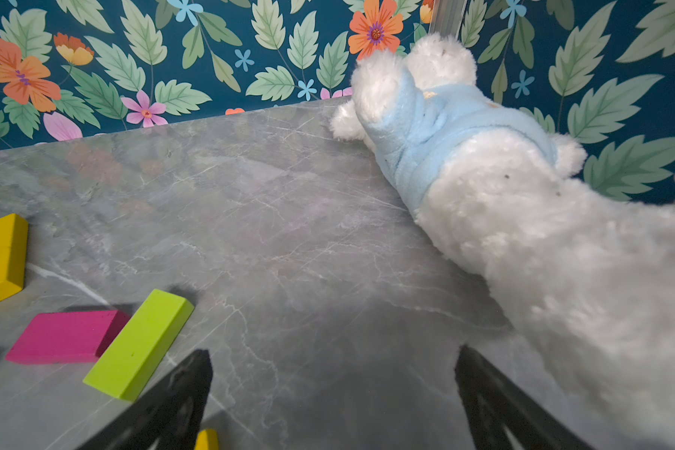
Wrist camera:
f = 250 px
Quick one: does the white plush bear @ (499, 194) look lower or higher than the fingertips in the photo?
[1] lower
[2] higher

[2]

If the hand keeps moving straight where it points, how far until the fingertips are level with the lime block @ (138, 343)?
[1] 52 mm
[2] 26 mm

[1]

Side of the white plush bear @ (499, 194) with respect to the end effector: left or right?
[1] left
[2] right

[2]

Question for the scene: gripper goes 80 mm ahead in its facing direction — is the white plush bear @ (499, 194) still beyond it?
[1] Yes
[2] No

[2]

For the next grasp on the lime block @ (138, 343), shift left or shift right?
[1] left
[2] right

[1]

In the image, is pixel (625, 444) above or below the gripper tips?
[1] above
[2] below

[2]

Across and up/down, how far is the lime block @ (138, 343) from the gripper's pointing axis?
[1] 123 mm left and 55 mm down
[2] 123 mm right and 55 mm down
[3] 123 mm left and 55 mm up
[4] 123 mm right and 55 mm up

[1]

